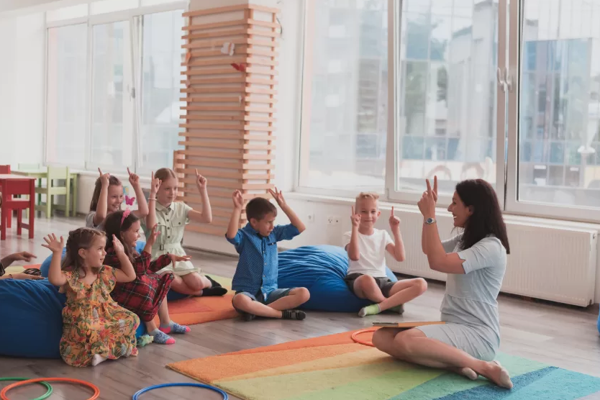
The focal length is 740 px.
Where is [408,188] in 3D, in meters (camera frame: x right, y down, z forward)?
(0.99, -0.11, 6.78)

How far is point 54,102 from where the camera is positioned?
1110 cm

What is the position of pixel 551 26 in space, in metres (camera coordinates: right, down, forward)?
(1.94, -1.34, 5.75)

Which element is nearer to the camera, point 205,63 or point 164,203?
point 164,203

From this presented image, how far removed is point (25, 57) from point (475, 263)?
9.38 m

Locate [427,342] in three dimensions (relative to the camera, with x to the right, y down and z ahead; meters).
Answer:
(0.59, 0.66, 3.45)

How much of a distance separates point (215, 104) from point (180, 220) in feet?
8.48

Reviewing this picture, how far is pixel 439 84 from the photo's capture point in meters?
6.50

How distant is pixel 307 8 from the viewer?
7526 mm

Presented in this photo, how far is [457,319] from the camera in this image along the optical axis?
3515 millimetres

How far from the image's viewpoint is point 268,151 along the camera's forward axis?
7.20 metres

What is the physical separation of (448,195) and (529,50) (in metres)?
1.39

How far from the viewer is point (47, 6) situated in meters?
9.85

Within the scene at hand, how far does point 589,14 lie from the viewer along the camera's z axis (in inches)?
217

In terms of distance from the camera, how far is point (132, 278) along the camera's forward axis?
3.73 meters

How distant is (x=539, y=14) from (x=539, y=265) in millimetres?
1958

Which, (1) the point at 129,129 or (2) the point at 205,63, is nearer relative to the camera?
(2) the point at 205,63

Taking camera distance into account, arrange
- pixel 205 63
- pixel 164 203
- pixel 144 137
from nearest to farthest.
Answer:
1. pixel 164 203
2. pixel 205 63
3. pixel 144 137

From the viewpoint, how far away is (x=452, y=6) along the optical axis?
20.8 ft

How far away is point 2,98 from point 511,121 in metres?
7.74

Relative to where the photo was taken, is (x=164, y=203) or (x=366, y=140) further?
(x=366, y=140)

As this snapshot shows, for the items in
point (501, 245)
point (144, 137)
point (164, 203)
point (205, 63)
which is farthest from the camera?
point (144, 137)

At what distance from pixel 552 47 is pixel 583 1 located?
40 cm
